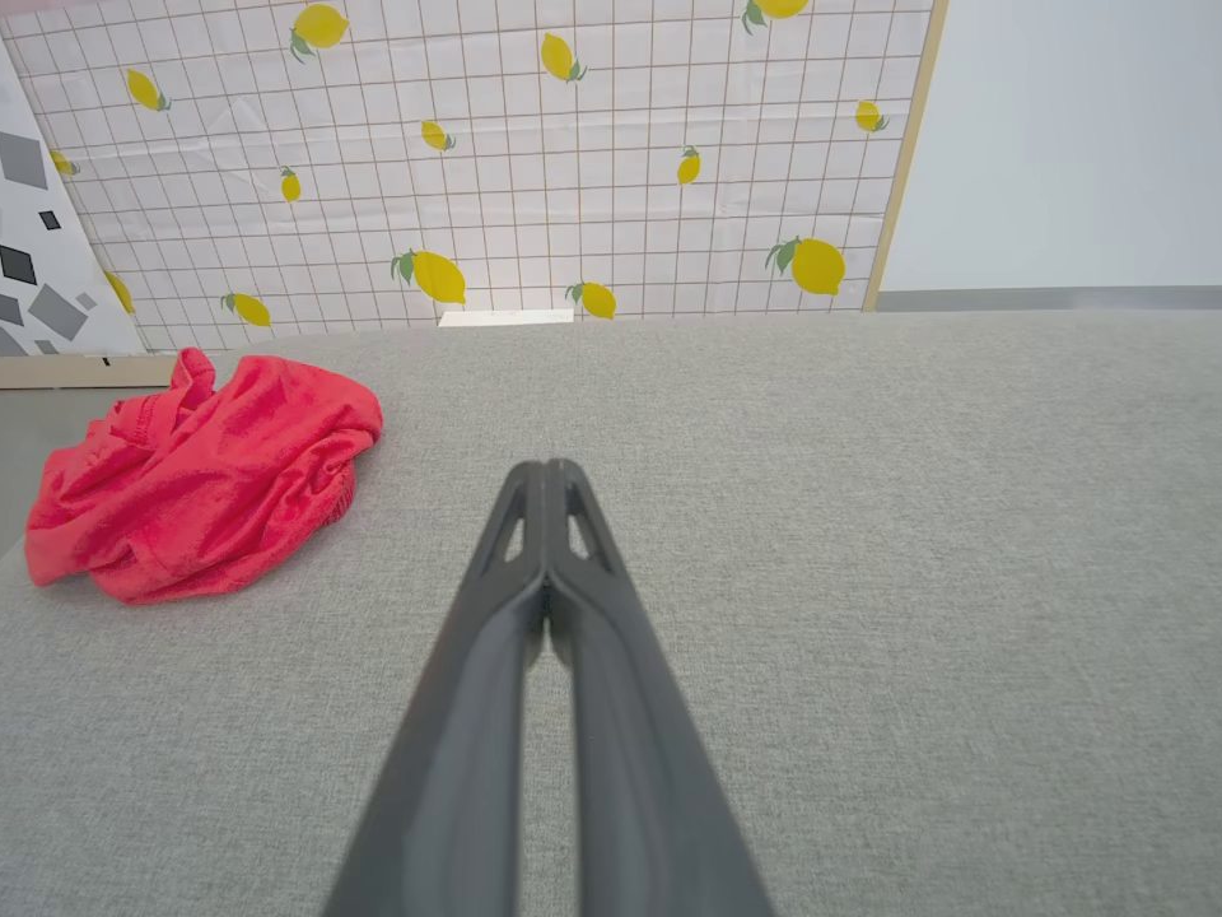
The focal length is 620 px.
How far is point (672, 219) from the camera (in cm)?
90.6
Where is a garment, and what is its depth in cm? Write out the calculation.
Position in the image: (203, 479)
Endpoints: (86, 571), (337, 375)
Apparent size = √((337 - 86)² + (571 - 375)²) = 318 px
Physical size ≈ 15.5 cm
Depth = focal length × physical size / apparent size = 620 × 15.5 / 318 = 30.2 cm
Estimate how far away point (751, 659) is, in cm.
24.1
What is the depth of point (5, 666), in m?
0.279
